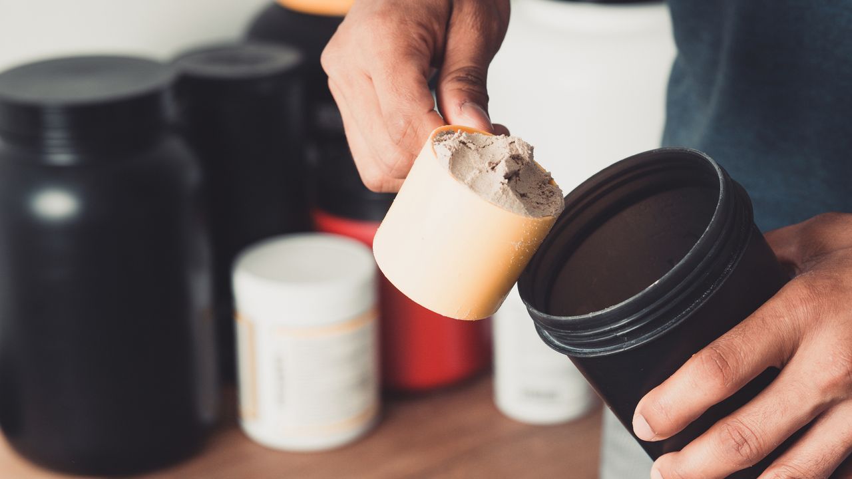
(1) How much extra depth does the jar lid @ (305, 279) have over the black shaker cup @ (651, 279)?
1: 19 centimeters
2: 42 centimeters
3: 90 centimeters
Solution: 1
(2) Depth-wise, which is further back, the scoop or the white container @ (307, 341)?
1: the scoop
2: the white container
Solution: 2
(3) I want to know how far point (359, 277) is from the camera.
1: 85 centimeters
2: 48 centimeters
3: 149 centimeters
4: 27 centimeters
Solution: 1
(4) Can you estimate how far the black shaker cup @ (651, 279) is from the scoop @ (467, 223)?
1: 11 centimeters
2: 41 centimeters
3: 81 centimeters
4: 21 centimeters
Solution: 1
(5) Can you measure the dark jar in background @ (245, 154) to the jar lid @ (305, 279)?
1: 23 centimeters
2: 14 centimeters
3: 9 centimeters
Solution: 3
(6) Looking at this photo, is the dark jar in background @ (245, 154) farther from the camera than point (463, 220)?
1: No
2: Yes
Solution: 2
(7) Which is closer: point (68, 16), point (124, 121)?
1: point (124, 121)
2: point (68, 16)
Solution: 1
